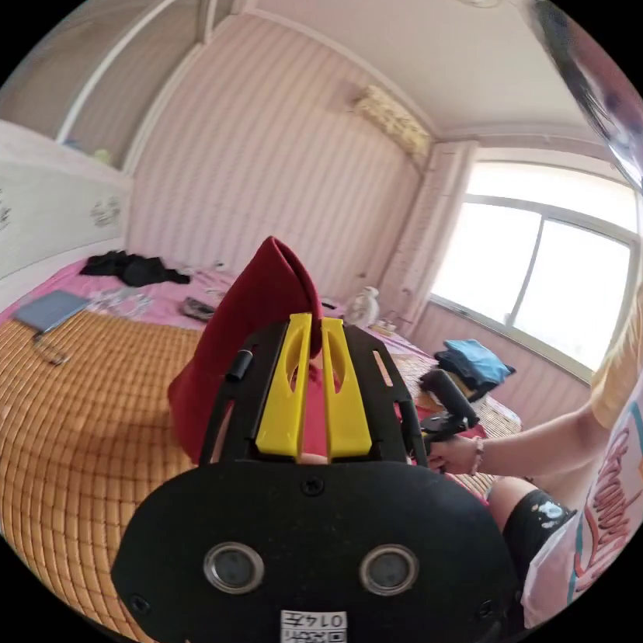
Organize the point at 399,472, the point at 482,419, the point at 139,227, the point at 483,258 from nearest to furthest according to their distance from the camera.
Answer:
the point at 399,472 < the point at 482,419 < the point at 139,227 < the point at 483,258

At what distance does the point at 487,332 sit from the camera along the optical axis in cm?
175.9

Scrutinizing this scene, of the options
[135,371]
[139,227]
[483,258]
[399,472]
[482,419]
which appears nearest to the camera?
[399,472]

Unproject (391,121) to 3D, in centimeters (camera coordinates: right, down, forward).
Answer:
(80.6, -227.2, 178.0)

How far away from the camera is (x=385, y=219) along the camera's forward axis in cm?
240.7

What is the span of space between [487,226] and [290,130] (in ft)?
7.68

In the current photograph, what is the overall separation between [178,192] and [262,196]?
2.370 feet

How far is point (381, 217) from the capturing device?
2.37 m

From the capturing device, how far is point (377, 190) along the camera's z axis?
7.196ft

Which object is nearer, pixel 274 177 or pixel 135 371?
pixel 135 371

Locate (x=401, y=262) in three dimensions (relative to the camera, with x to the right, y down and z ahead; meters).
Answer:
(0.975, -0.721, 2.515)

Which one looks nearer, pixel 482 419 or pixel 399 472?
pixel 399 472

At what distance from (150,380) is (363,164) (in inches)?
100.89

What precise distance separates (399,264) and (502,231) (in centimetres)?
130.8

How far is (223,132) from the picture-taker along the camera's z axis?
1287 mm

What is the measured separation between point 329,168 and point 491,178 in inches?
82.84

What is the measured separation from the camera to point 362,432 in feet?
0.22

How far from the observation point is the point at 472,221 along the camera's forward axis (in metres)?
2.10

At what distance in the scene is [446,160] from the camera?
208.2cm

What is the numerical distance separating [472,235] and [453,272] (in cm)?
52.5

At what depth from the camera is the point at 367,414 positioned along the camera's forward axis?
7.2 centimetres

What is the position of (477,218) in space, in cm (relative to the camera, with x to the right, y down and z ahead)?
(187.8, -121.9, 205.8)

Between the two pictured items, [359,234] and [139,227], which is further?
[359,234]
